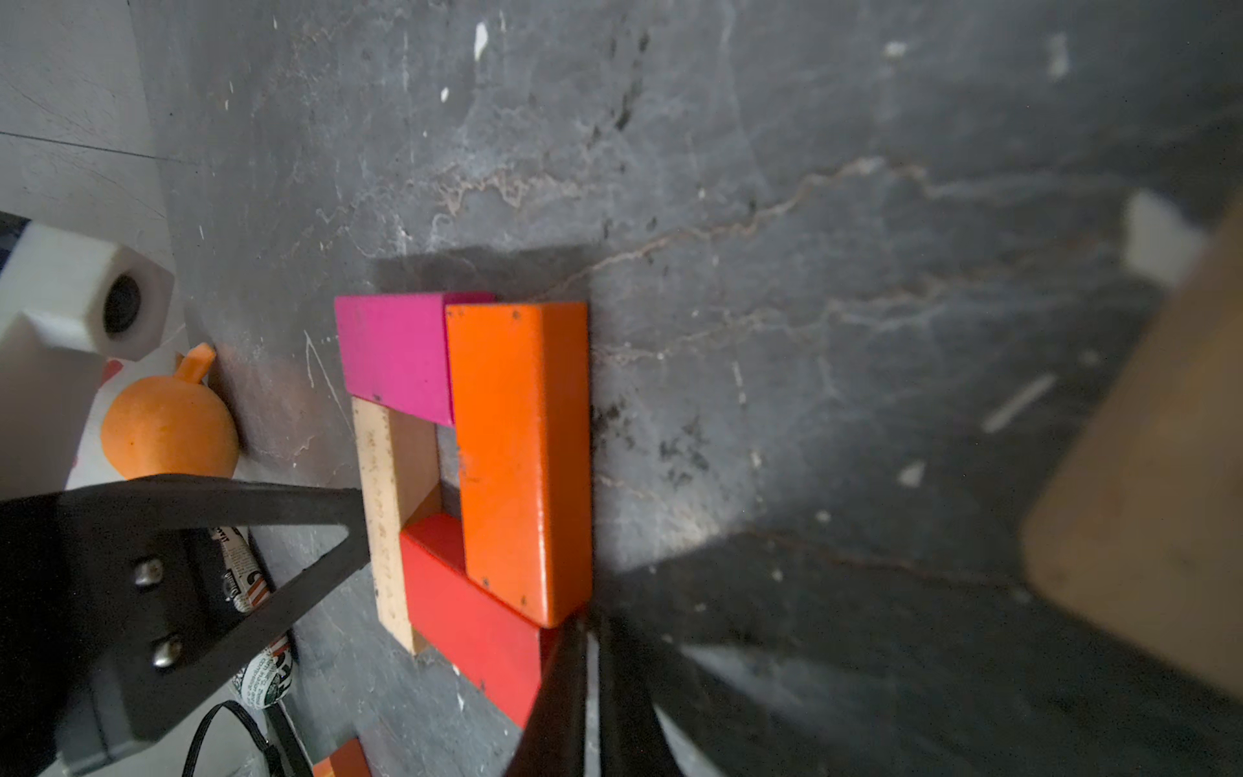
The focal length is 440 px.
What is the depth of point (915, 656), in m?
0.061
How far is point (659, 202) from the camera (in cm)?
7.5
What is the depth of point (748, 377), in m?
0.070
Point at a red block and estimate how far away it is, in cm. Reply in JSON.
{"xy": [498, 649], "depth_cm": 10.2}
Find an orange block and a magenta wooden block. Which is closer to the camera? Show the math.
Orange block: at (515, 346), depth ≈ 8.2 cm
Magenta wooden block: at (390, 327), depth ≈ 11.1 cm
Compare the depths: 8.2 < 11.1
Closer: orange block
